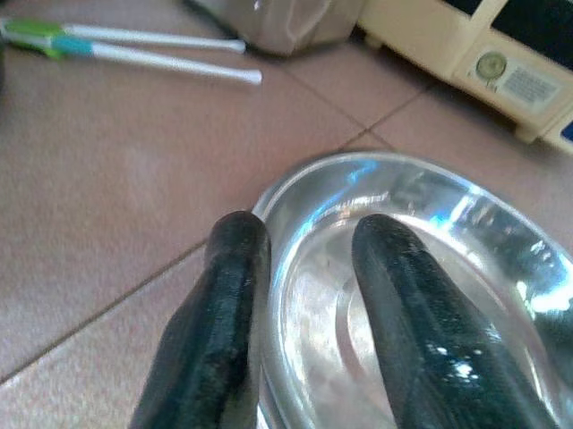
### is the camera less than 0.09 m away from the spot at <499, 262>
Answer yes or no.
No.

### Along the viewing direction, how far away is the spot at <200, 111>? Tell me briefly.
Looks like 0.208 m.

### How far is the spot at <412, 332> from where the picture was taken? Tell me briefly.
Close to 0.061 m.

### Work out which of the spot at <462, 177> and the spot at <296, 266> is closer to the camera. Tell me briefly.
I'd say the spot at <296, 266>.

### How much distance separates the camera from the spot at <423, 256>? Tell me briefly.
The spot at <423, 256> sits about 0.078 m away.

